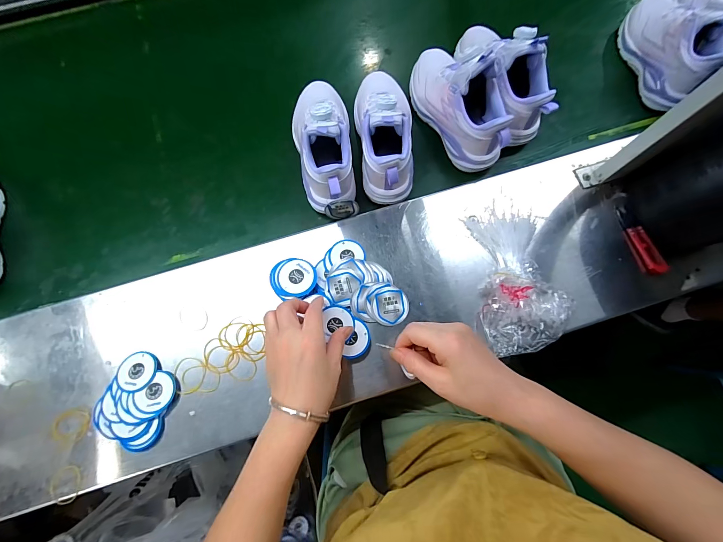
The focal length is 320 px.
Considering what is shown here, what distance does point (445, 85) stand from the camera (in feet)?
1.474

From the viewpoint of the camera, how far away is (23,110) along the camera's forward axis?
21.26 inches

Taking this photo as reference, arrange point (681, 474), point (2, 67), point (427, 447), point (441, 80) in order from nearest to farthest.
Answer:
point (681, 474), point (427, 447), point (441, 80), point (2, 67)

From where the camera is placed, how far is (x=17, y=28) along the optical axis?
1.880 ft

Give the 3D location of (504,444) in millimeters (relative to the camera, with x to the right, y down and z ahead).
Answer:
(176, 213, 388)

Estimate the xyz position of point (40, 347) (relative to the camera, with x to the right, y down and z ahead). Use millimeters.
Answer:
(-422, 101, 415)

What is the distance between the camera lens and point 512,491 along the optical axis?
0.272m

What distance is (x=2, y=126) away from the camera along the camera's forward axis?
53.3cm

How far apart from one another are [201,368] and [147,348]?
0.079 meters

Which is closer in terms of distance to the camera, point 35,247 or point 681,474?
point 681,474

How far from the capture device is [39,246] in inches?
19.24

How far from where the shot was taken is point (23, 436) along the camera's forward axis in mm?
387

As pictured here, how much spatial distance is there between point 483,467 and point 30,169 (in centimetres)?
75.4

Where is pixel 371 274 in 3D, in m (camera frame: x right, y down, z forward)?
(0.013, 0.005, 0.418)

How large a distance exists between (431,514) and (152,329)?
386mm

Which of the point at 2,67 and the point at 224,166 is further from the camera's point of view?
the point at 2,67

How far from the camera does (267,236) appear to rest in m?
0.479

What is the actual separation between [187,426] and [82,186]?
41.2cm

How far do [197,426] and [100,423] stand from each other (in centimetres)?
11.7

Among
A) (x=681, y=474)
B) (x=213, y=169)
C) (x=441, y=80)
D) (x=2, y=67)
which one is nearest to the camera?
(x=681, y=474)

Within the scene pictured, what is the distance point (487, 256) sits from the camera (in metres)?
0.434

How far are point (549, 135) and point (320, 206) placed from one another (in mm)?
389

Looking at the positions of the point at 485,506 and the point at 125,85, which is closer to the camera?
the point at 485,506
